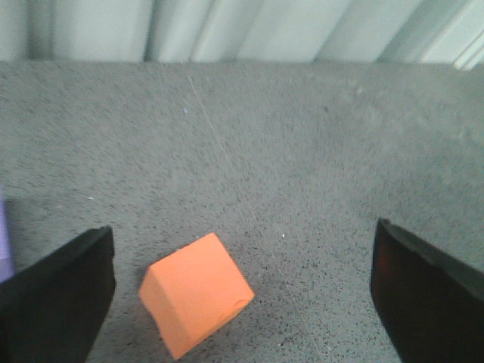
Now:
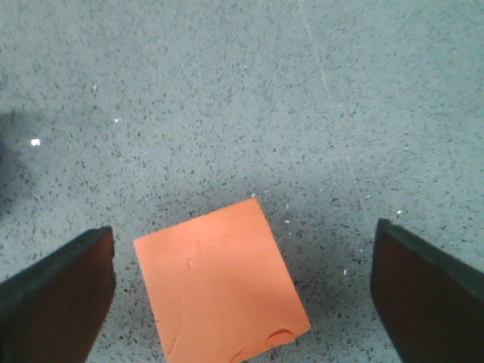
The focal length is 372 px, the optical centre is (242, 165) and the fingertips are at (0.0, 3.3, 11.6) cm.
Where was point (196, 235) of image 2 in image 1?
[184, 258]
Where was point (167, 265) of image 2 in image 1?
[173, 275]
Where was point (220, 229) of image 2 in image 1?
[196, 252]
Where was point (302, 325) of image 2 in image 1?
[250, 295]
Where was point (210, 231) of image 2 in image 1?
[191, 254]
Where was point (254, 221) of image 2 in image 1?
[215, 244]
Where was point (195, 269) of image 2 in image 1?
[187, 277]
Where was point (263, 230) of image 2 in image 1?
[221, 248]
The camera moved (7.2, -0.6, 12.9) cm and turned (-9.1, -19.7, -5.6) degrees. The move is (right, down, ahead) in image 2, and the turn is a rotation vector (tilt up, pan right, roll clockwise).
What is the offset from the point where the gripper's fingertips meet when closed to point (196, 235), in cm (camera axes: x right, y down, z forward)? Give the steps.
Match in image 1: (184, 258)
Lens distortion: small
Corrected for the turn = (184, 258) rotated by (9.1, 19.7, 5.6) degrees = (307, 197)
Disparity in x = 307 - 196 = 111 px
Pixels from centre = 307 - 242 = 65 px
Depth = (focal length * move right - pixels from centre * move ahead) / disparity = (372 * 7.2 - 65 * 12.9) / 111 = (2678.4 - 838.5) / 111 = 1839.9 / 111 = 16.6 cm
Right of the camera = (x - centre x) * depth / focal length = (196 - 242) * 16.6 / 372 = -2.1 cm
Down from the camera = (y - centre y) * depth / focal length = (235 - 165) * 16.6 / 372 = 3.1 cm
From the fingertips = (right, down, depth) - fingertips = (-2.1, 3.1, 16.6) - (0.0, 3.3, 11.6) = (-2.1, -0.2, 5.0) cm
Between the fingers? no
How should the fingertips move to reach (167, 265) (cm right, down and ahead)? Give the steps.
Match in image 1: (173, 275)
Lens distortion: small
Corrected for the turn = (173, 275) rotated by (9.1, 19.7, 5.6) degrees = (295, 211)
Disparity in x = 295 - 167 = 128 px
Pixels from centre = 295 - 242 = 53 px
Depth = (focal length * move right - pixels from centre * move ahead) / disparity = (372 * 7.2 - 53 * 12.9) / 128 = (2678.4 - 683.7) / 128 = 1994.7 / 128 = 15.6 cm
Right of the camera = (x - centre x) * depth / focal length = (167 - 242) * 15.6 / 372 = -3.1 cm
Down from the camera = (y - centre y) * depth / focal length = (265 - 165) * 15.6 / 372 = 4.2 cm
From the fingertips = (right, down, depth) - fingertips = (-3.1, 4.2, 15.6) - (0.0, 3.3, 11.6) = (-3.1, 0.9, 4.0) cm
Between the fingers? no
